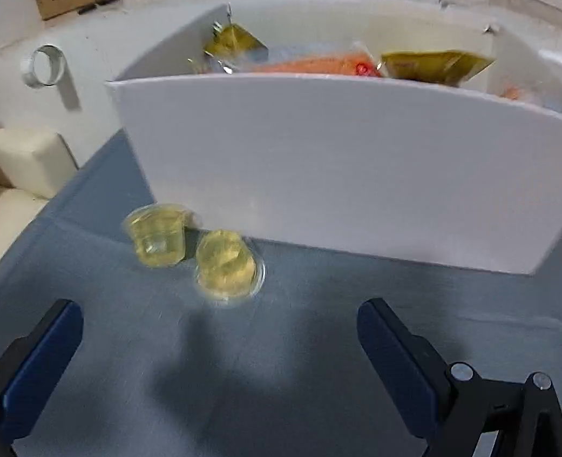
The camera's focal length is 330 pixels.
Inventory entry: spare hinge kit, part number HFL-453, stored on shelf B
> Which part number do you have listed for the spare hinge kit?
The spare hinge kit is listed as part number HFL-453.
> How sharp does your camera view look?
Rather soft and slightly blurry
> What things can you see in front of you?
White box, wrapped packets, two yellow cups, table, gripper fingers
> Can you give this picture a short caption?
Two small yellow cups beside a white box
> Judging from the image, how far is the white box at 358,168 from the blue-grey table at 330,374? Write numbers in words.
eleven centimetres
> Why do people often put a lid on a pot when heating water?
A lid keeps the heat in, so the water boils sooner.
